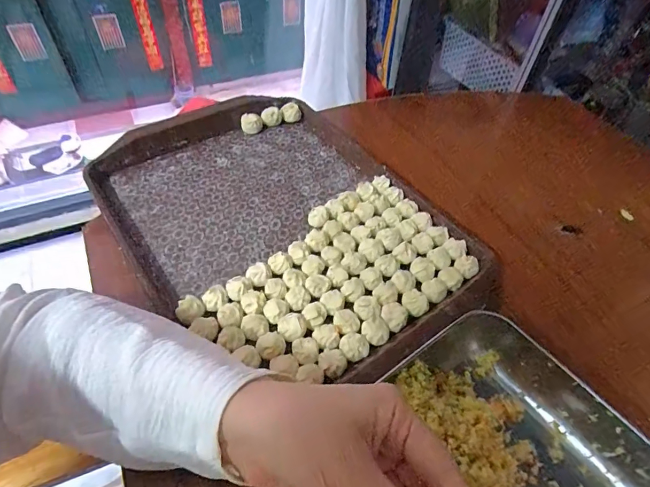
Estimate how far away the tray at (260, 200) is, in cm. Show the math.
Opposite edges: (96, 159), (486, 303)
Real size ~ 45.2 cm
Apparent size = sqrt((486 - 96)**2 + (303 - 159)**2) = 416 px
Focal length ~ 400 px
Distance = focal length * real size / apparent size = 400 * 45.2 / 416 = 43.5 cm
